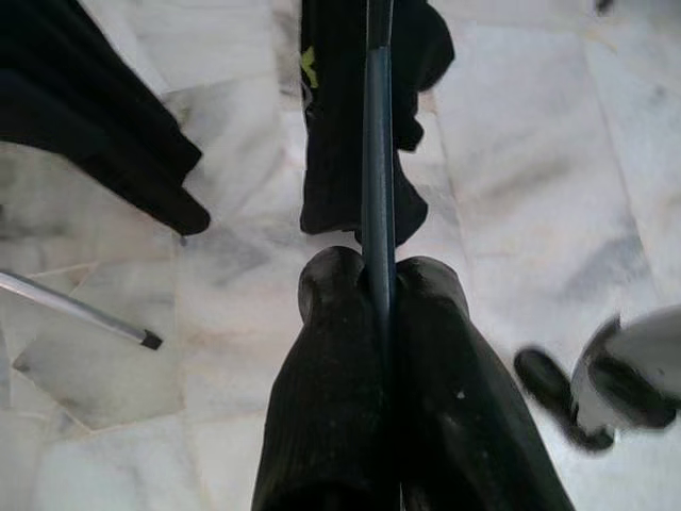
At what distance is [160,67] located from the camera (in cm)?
92.9

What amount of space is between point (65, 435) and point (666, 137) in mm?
1258

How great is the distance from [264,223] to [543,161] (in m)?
0.554

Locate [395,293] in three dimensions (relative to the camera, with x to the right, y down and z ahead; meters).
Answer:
(0.009, 0.007, 0.080)

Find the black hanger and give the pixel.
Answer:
(378,128)

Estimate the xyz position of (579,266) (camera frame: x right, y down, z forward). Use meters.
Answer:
(0.427, 0.021, 0.779)

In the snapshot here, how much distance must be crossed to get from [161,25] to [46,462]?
907 millimetres

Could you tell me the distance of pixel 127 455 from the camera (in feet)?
2.454

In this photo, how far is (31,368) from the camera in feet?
2.612

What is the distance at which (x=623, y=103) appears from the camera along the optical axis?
86.2 centimetres

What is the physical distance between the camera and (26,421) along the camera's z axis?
0.773 metres

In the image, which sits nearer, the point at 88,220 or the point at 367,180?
the point at 367,180

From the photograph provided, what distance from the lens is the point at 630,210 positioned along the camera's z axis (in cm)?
80.2

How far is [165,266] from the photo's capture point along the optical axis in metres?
0.826

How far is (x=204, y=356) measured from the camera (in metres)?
0.781

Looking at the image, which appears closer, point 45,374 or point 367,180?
point 367,180

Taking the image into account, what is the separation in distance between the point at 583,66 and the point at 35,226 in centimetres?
117.2

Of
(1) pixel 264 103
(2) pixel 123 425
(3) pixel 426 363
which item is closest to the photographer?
(3) pixel 426 363
